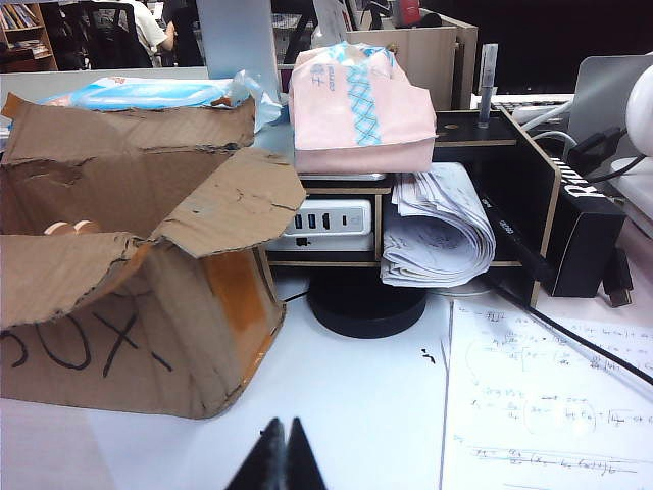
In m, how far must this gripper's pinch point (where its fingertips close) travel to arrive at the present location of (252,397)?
0.23

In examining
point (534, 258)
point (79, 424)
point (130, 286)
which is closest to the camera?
point (130, 286)

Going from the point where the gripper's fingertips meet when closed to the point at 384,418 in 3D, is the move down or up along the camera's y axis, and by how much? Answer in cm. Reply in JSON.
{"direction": "down", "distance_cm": 7.4}

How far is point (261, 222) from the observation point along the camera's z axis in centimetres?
24.1

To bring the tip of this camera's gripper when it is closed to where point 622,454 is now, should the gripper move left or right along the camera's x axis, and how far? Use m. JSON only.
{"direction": "right", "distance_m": 0.176}

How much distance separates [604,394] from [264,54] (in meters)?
0.41

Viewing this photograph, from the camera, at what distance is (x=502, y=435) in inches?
11.10

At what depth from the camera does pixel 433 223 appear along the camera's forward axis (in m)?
0.39

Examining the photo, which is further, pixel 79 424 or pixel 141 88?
pixel 141 88

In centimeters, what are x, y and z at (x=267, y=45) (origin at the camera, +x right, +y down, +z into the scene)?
(-6.4, -19.8, 46.5)

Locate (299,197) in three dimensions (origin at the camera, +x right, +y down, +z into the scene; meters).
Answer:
(-0.019, -0.026, 0.264)

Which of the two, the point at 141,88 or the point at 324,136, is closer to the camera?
the point at 324,136

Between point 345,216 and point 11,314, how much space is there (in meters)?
0.23

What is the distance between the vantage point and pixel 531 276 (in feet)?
1.24

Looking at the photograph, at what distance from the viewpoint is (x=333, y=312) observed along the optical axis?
36.8cm

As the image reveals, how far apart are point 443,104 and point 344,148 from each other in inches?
10.98

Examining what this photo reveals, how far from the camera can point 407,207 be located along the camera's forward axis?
0.33 meters

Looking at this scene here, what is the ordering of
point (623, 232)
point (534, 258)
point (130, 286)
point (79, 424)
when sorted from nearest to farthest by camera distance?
point (130, 286) → point (79, 424) → point (534, 258) → point (623, 232)

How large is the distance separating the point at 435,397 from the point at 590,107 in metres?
0.43

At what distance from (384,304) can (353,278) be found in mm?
44

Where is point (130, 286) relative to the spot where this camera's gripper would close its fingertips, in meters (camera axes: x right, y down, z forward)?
(-0.099, -0.014, 0.153)

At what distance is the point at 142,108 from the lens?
0.37m

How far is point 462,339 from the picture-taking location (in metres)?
0.36

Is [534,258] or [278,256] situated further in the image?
[278,256]

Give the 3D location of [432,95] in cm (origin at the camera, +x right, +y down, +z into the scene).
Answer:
(11.9, -17.7, 55.5)

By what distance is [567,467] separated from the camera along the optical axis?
0.26 m

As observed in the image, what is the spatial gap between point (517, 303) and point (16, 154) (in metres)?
0.41
